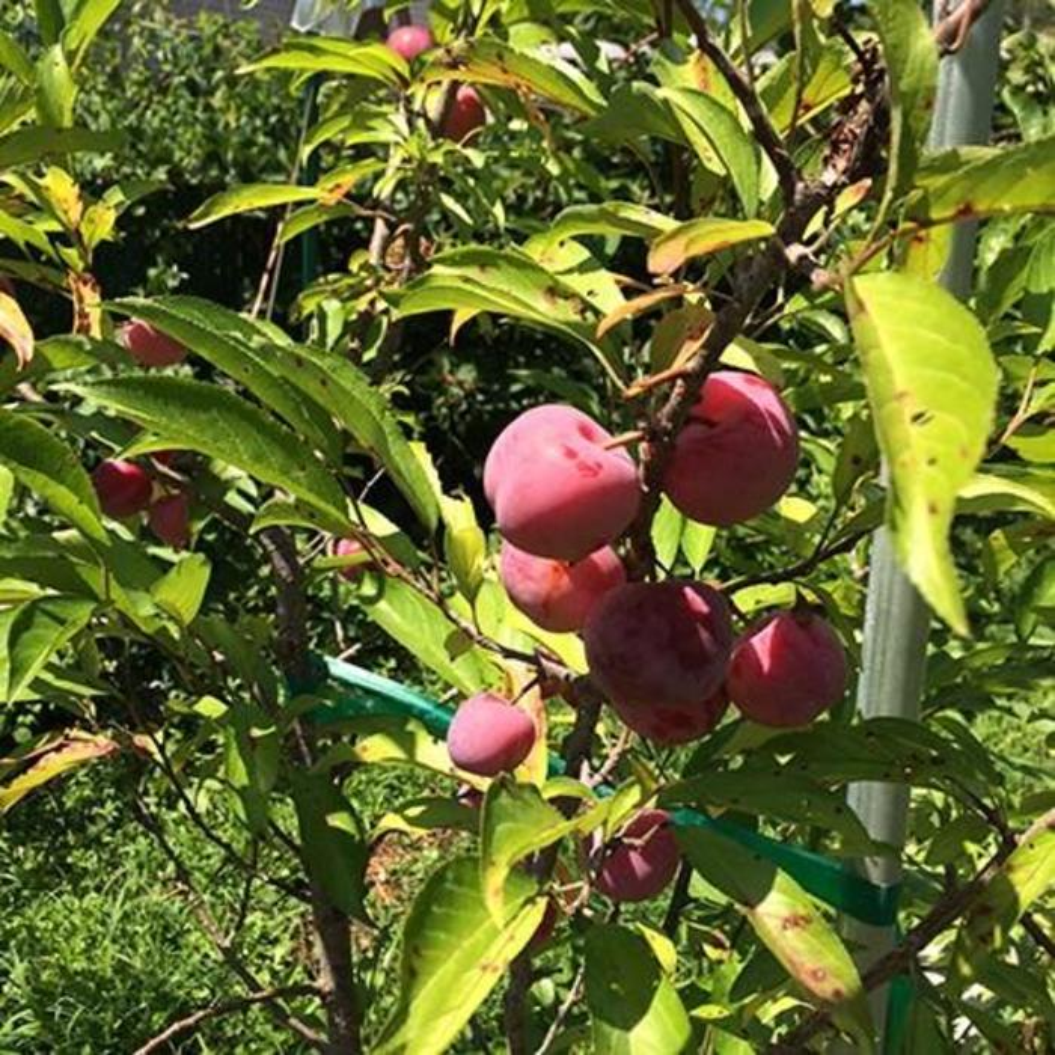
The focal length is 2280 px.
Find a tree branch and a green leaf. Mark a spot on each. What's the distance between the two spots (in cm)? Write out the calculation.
Tree branch: pixel (757, 285), depth ≈ 63.8 cm
Green leaf: pixel (923, 415), depth ≈ 51.0 cm
Difference across the image ≈ 4.9 cm
Depth difference = 63.8 - 51.0 = 12.8 cm
Straight-line distance = √(difference across the image² + depth difference²) = √(4.9² + 12.8²) = 13.7 cm
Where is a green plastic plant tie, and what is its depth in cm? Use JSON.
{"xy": [779, 853], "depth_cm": 82.4}
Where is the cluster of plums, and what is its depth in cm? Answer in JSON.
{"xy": [647, 620], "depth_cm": 67.7}
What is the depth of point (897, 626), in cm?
82.9
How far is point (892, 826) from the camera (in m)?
0.86
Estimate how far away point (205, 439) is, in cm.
69.6
